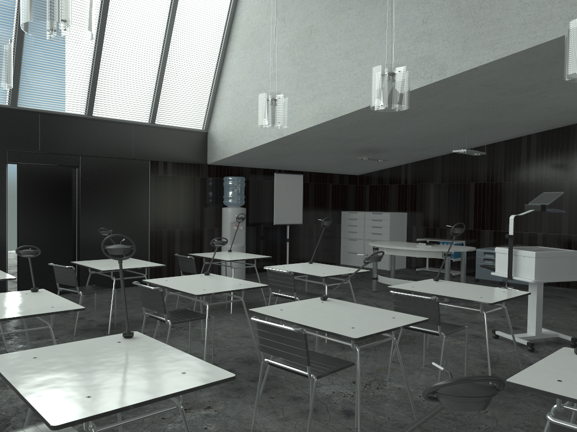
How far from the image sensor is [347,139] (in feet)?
25.2

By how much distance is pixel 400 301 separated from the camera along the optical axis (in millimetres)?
3767

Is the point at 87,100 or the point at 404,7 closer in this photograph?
the point at 404,7

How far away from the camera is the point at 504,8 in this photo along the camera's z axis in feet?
16.0

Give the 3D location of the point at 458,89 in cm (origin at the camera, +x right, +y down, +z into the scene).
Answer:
(195, -145, 572)

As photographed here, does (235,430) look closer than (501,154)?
Yes

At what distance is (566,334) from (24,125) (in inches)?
276

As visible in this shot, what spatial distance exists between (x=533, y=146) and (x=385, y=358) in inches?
230

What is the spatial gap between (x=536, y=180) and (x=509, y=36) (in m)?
4.34

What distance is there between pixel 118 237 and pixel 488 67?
18.2 ft

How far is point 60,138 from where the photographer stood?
6951 mm

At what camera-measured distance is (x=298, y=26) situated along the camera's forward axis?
699 centimetres

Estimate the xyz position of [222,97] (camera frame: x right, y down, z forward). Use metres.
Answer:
(-1.10, -1.98, 8.29)

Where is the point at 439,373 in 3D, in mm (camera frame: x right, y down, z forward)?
(1079, 1127, 3564)

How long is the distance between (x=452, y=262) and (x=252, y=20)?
572cm

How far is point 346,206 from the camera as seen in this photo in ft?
36.3

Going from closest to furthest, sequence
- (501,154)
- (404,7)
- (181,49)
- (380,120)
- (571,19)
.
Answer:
(571,19), (404,7), (380,120), (181,49), (501,154)

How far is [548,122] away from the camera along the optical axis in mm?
7759

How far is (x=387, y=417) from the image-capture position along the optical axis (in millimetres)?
3177

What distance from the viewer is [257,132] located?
7591 mm

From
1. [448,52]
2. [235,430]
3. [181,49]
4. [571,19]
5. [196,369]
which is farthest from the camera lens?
[181,49]

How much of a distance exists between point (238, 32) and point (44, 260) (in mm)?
4505

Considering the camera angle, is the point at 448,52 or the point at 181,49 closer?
the point at 448,52
